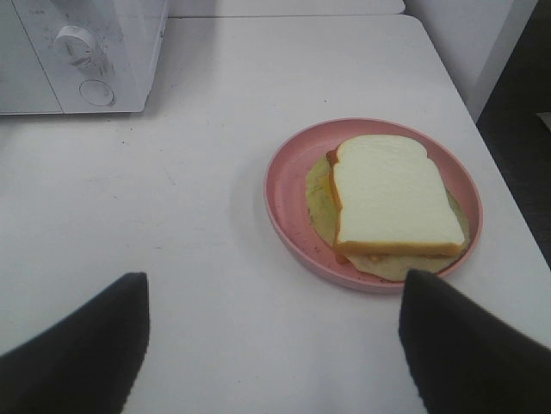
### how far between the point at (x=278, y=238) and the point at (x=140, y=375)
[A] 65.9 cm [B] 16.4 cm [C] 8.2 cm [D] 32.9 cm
B

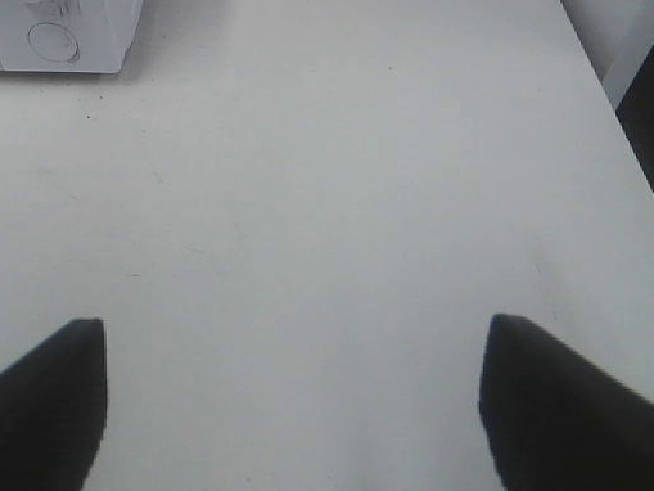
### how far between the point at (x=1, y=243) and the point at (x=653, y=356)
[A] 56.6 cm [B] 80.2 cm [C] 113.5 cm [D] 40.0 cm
D

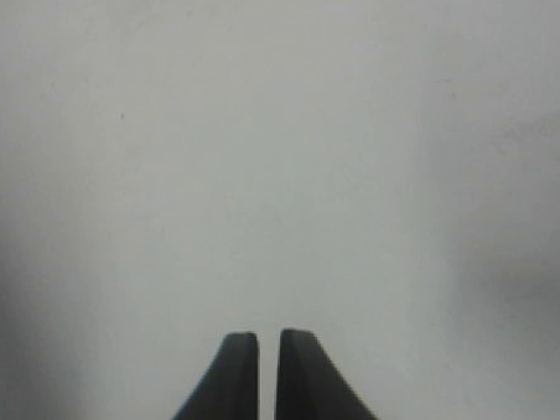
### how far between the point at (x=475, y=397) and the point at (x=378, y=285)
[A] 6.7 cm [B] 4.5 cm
B

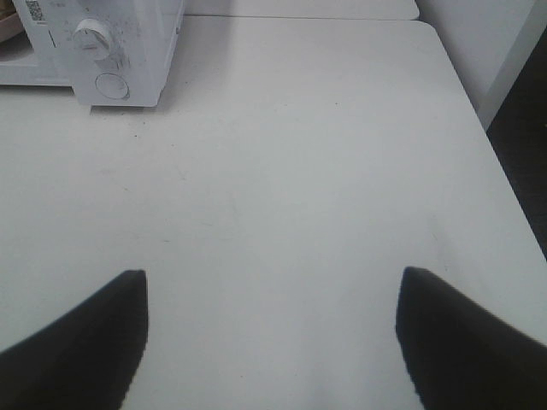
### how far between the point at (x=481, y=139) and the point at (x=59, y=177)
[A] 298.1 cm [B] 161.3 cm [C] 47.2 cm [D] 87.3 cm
C

